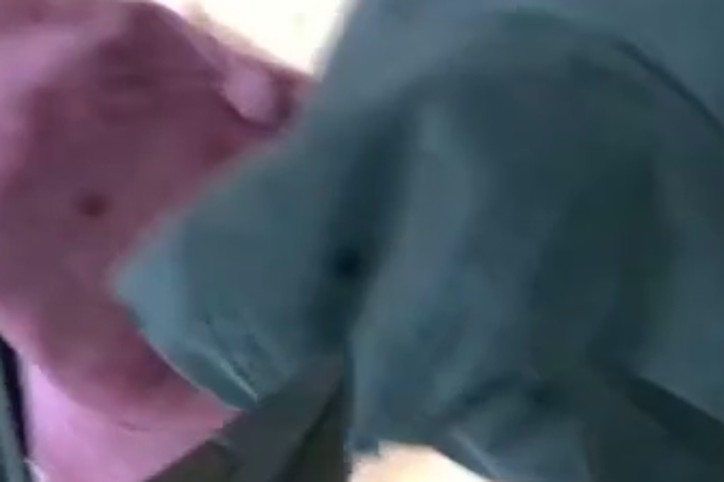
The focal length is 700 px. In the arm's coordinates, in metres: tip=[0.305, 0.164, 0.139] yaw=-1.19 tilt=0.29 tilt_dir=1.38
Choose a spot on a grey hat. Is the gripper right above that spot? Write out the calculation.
Grey hat: pixel (588, 199)
Going straight down, the gripper lands at: (521, 307)
Offset right in the image ≈ 0.014 m
Offset up in the image ≈ 0.025 m
Image right, in the arm's axes = (cos(yaw), sin(yaw)) = (cos(-1.19), sin(-1.19)) = (0.372, -0.928)
Image up, in the arm's axes = (-sin(yaw), cos(yaw)) = (0.928, 0.372)
Move = offset right × image right + offset up × image up = 0.014 × (0.372, -0.928) + 0.025 × (0.928, 0.372) = (0.028, -0.004) m
New position = tip + move = (0.305, 0.164) + (0.028, -0.004) = (0.333, 0.160) m
Distance to move = √(0.028² + (-0.004)²) = 0.028 m
Lined up (within 0.02 m)? 0.028 ≥ 0.02, so no
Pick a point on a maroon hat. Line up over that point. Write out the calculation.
Maroon hat: pixel (65, 199)
Going straight down, the gripper lands at: (521, 307)
Offset right in the image ≈ -0.148 m
Offset up in the image ≈ 0.020 m
Image right, in the arm's axes = (cos(yaw), sin(yaw)) = (cos(-1.19), sin(-1.19)) = (0.372, -0.928)
Image up, in the arm's axes = (-sin(yaw), cos(yaw)) = (0.928, 0.372)
Move = offset right × image right + offset up × image up = -0.148 × (0.372, -0.928) + 0.020 × (0.928, 0.372) = (-0.036, 0.145) m
New position = tip + move = (0.305, 0.164) + (-0.036, 0.145) = (0.269, 0.309) m
Distance to move = √((-0.036)² + 0.145²) = 0.149 m
Lined up to begin with (within 0.02 m)? 0.149 ≥ 0.02, so no
